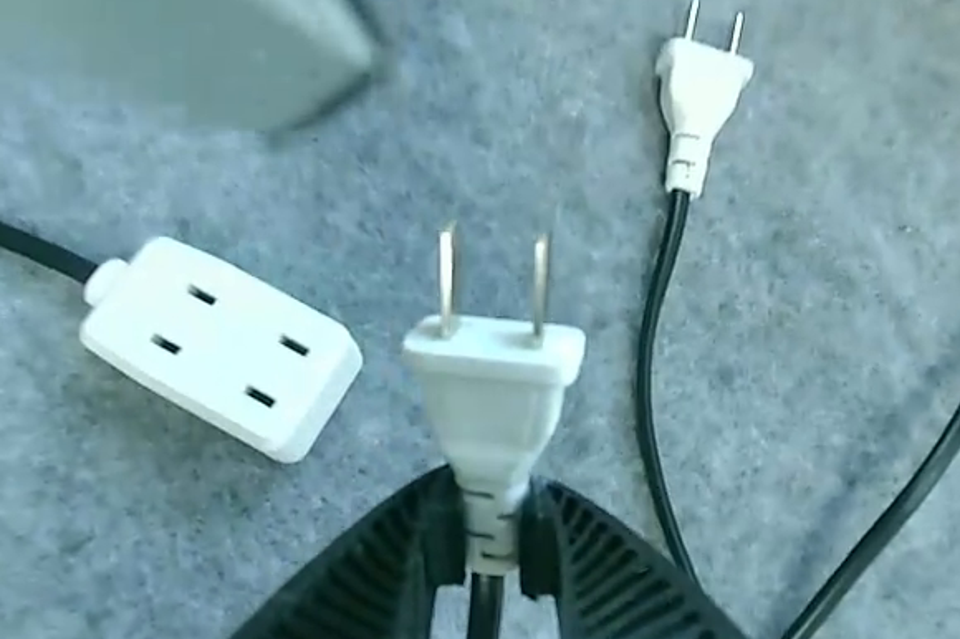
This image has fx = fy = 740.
(1) Longest visible extent of the white outlet socket?
Solution: 2.2 inches
(2) Would a 0.57 inches slot accommodate the white outlet socket widthwise? Yes or no?
Solution: no
(3) Camera-to-white two-prong plug range?
Solution: 3.8 inches
